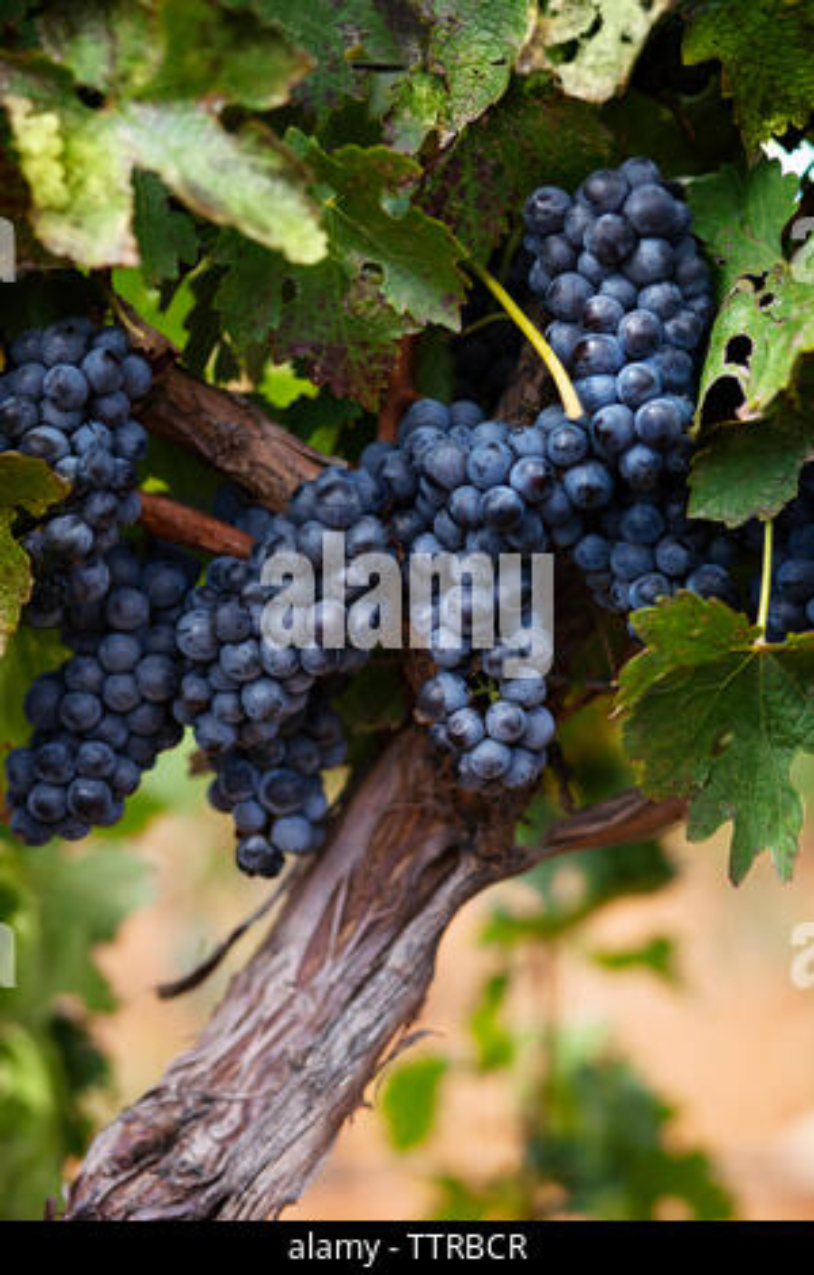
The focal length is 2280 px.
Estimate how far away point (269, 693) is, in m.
0.993
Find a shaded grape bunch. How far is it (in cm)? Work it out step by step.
Position in the image: (628, 383)
Endpoints: (606, 172), (644, 600)
Apparent size = √((644 - 606)² + (600 - 172)²) = 430 px
Physical size ≈ 18.0 cm
Distance = focal length · physical size / apparent size = 2280 · 18.0 / 430 = 95.4 cm
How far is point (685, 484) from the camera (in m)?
0.968
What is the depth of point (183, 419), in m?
1.021
